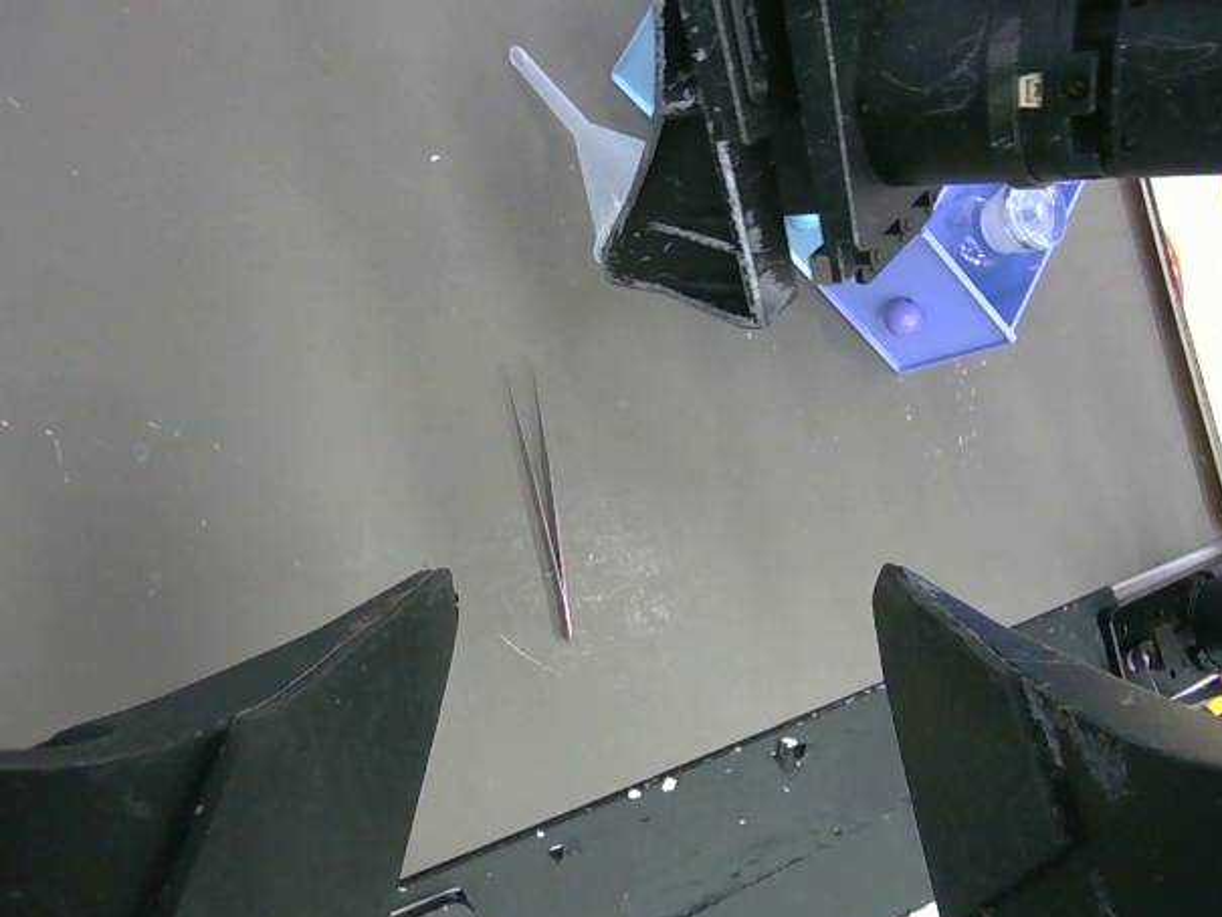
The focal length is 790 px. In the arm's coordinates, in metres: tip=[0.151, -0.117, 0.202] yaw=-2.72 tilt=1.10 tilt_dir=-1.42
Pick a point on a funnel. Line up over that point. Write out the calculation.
Funnel: at (608, 152)
Where the gripper would land: (447, 602)
Error right in the picture: about 0.059 m
Error up in the picture: about 0.203 m
Picture right, in the arm's axes = (cos(yaw), sin(yaw)) = (cos(-2.72), sin(-2.72)) = (-0.912, -0.409)
Picture up, in the arm's axes = (-sin(yaw), cos(yaw)) = (0.409, -0.912)
Move = error right * picture right + error up * picture up = 0.059 * (-0.912, -0.409) + 0.203 * (0.409, -0.912) = (0.029, -0.209) m
Goal = tip + move = (0.151, -0.117) + (0.029, -0.209) = (0.180, -0.326) m
Length of the move = sqrt(0.029^2 + (-0.209)^2) = 0.211 m
Already lined up (within 0.02 m)? 0.211 >= 0.02, so no
